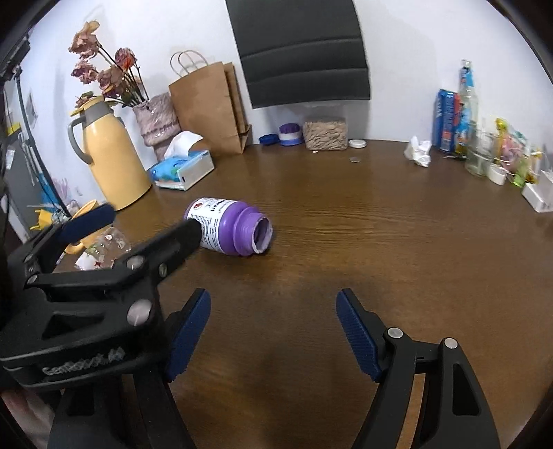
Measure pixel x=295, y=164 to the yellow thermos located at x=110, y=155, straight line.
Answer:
About 43.7 cm.
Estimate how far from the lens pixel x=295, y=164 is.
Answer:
About 41.4 cm.
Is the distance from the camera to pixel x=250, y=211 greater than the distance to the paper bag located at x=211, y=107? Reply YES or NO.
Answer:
NO.
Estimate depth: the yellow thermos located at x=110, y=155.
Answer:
About 37.0 cm.
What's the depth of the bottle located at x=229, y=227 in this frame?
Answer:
About 21.2 cm.
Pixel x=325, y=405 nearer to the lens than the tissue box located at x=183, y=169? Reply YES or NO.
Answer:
YES.
